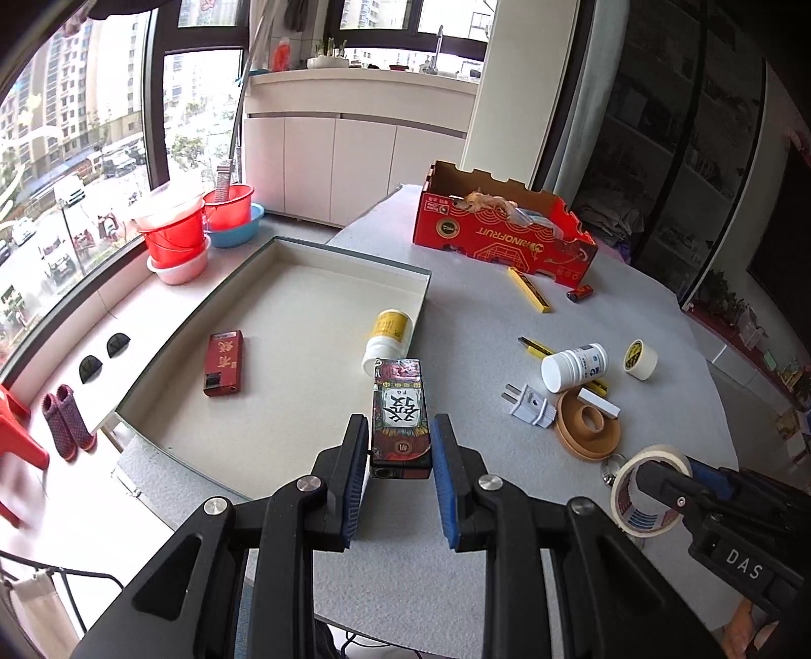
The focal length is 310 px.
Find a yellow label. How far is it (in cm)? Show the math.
Location: (387, 336)
Opposite edges: (375, 322), (406, 328)
Size in the image = √((406 − 375)² + (328 − 322)²) = 32 px
Real size ≈ 2.8 cm
Depth = focal length × real size ÷ size in the image = 310 × 2.8 ÷ 32 = 27.1 cm
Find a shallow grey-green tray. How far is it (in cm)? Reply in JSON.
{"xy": [348, 257], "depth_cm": 36.1}
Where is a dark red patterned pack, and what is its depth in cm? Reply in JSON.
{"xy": [400, 393], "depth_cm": 14.1}
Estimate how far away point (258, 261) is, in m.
0.341
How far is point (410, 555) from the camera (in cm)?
18.1
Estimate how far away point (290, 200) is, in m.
1.446
